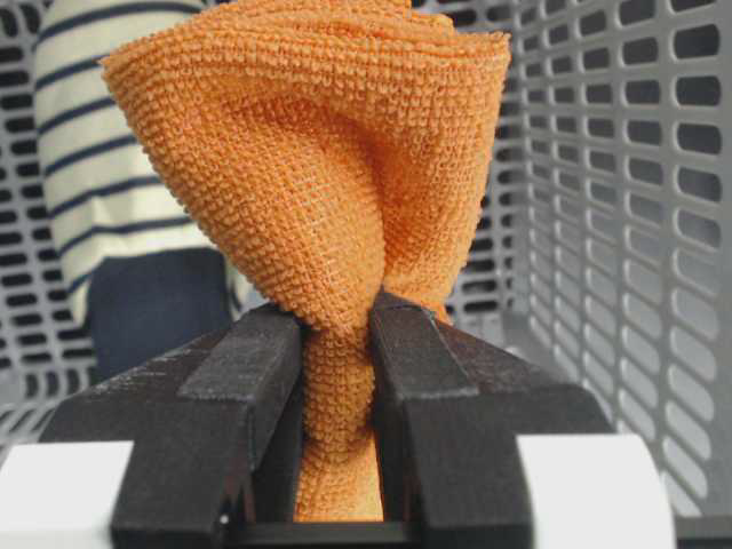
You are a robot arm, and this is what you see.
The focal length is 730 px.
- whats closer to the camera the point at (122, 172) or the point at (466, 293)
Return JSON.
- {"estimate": "point at (122, 172)"}
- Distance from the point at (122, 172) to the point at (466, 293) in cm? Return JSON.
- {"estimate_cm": 24.2}
